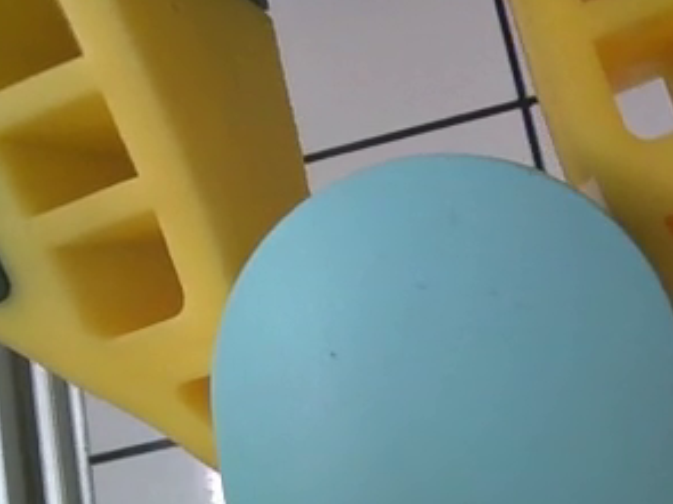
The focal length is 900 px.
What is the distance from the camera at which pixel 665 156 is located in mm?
75

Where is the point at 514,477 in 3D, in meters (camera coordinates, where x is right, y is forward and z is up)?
(0.014, 0.069, -0.018)

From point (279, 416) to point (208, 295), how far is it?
15mm

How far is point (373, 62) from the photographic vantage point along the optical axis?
1.231 feet

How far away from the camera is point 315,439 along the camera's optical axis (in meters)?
0.073

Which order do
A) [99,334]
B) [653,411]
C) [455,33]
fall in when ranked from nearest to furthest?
[653,411], [99,334], [455,33]

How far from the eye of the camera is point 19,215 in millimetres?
84

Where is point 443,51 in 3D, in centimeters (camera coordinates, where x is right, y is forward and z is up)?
(4.4, 36.7, 8.2)

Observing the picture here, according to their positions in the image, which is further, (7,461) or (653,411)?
(7,461)

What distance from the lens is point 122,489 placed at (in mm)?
364

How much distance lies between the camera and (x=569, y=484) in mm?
68

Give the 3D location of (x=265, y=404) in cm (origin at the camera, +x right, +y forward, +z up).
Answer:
(-0.6, 7.5, -1.2)

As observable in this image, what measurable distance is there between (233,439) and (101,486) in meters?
0.312

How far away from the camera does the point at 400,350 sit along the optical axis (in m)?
0.072

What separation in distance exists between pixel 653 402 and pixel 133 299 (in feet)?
0.166

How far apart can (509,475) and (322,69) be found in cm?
32.6

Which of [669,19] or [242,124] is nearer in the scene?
[669,19]

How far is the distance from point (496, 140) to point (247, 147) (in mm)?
269

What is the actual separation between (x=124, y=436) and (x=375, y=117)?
161mm

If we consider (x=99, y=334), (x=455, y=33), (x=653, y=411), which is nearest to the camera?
(x=653, y=411)

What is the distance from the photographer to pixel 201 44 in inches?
3.56

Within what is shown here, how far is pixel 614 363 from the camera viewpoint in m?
0.068
